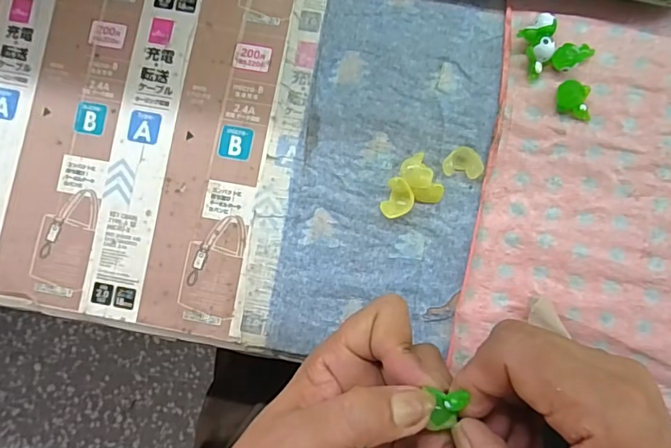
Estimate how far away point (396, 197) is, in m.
0.278
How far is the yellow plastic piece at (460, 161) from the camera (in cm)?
28.5
